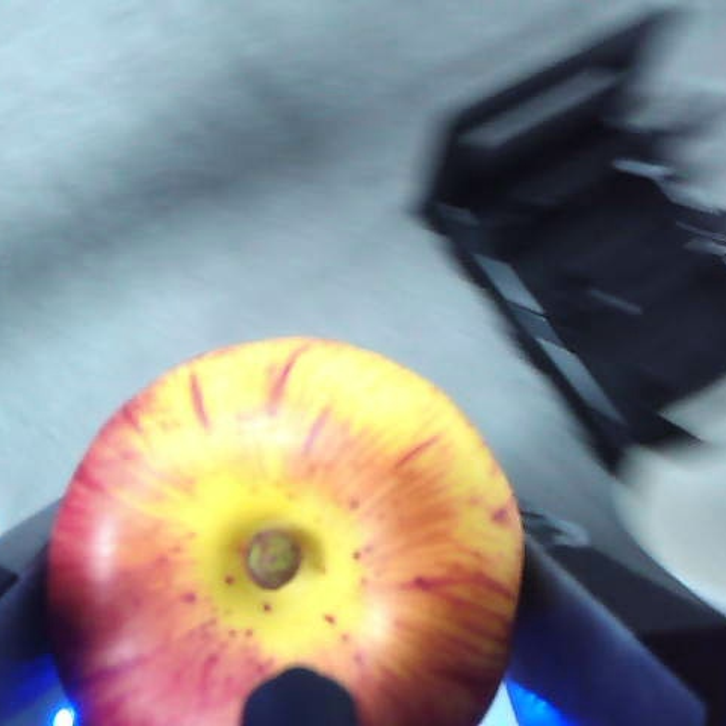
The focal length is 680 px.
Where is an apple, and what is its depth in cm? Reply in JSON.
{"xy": [292, 505], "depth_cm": 10.6}
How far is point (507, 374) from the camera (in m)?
0.333
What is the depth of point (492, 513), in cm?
10.9
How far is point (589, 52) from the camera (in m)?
0.294
